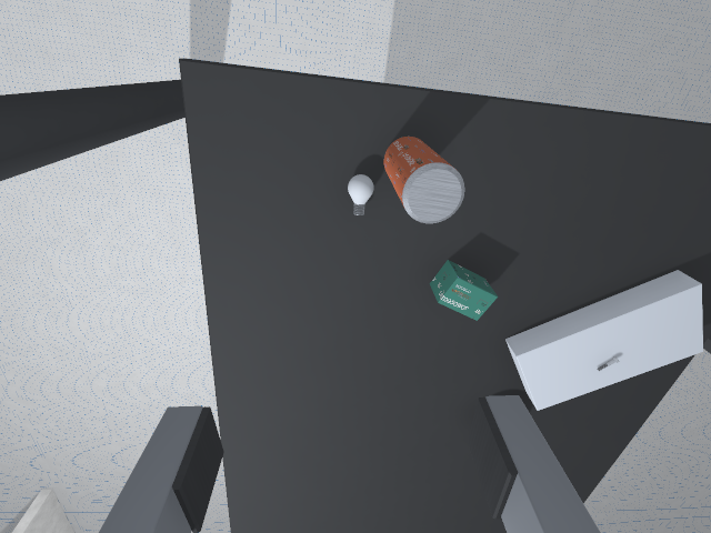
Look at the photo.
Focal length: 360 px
| lens-to-bolt @ <608, 363> distance | 21.0 in |
| the can @ <423, 180> camera depth | 11.5 in |
| farthest of the bulb @ <360, 192> and the spot at <150, 144> | the spot at <150, 144> |
| 3D dist the can @ <423, 180> to the box @ <462, 290> | 8.1 in |
